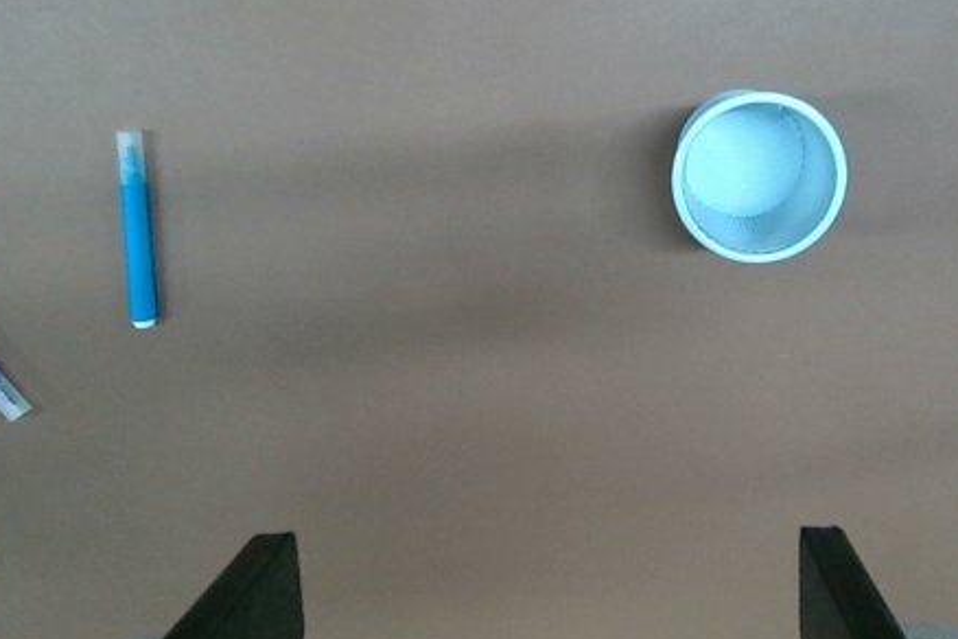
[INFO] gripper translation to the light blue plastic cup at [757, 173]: Right: 10.9 cm / up: 5.5 cm / forward: 37.4 cm.
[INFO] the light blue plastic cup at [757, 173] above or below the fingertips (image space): Above.
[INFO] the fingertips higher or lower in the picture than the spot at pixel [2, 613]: Higher.
